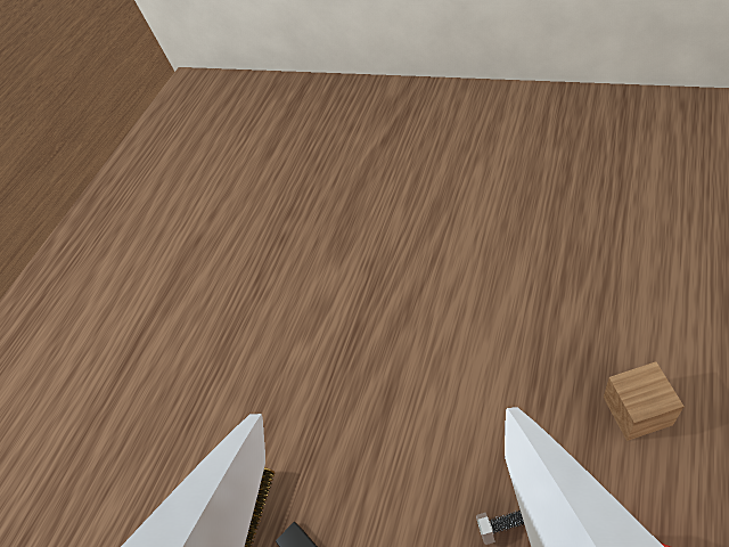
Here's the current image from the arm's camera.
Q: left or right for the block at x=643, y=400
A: That's right.
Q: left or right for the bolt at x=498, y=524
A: right
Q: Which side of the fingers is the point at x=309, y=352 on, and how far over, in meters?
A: Maybe 0.070 meters to the left.
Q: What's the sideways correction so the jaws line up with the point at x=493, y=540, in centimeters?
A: Roughly 8.1 centimeters to the right.
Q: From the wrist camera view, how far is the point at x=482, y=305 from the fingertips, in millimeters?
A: My estimate: 399 millimeters.
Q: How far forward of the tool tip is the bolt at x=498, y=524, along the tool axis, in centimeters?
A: Roughly 21.9 centimeters.
